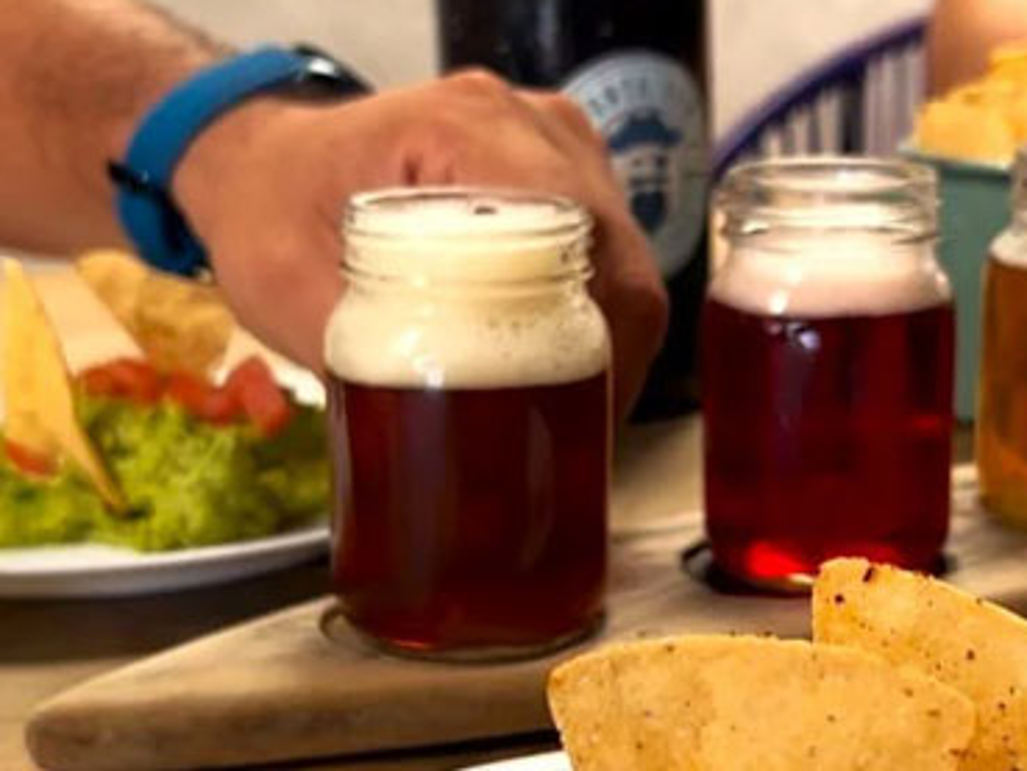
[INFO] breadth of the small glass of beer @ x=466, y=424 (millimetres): 58
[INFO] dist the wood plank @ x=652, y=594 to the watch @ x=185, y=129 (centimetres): 20
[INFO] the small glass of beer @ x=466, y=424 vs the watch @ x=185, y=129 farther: watch
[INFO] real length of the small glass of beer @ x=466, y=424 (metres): 0.10
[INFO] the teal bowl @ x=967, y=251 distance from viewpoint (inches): 36
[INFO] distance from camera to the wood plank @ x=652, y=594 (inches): 30
